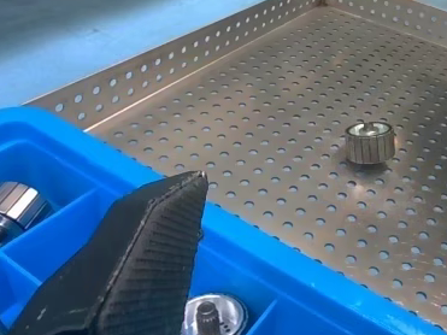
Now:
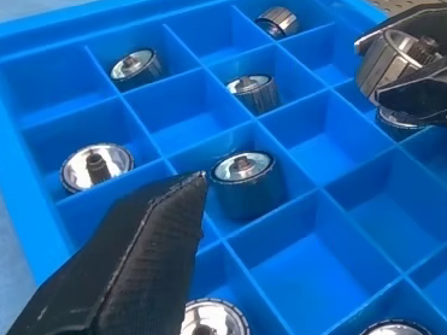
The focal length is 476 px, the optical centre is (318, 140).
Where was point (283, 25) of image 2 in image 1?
[15, 212]
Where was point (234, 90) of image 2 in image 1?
out of view
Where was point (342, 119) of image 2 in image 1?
out of view
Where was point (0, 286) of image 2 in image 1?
out of view
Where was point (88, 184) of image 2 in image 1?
out of view
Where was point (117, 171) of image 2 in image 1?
out of view
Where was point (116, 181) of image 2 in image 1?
out of view
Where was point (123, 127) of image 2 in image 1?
out of view
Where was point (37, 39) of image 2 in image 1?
out of view
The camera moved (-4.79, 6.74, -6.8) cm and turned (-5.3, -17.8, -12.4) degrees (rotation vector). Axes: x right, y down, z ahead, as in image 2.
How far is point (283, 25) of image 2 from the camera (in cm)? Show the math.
Match in image 1: (15, 212)
Lens distortion: too large to triangulate
Estimated depth ~ 32.6 cm
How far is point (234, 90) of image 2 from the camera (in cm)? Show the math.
Match in image 1: out of view, so can't triangulate
Estimated depth ~ 28.4 cm
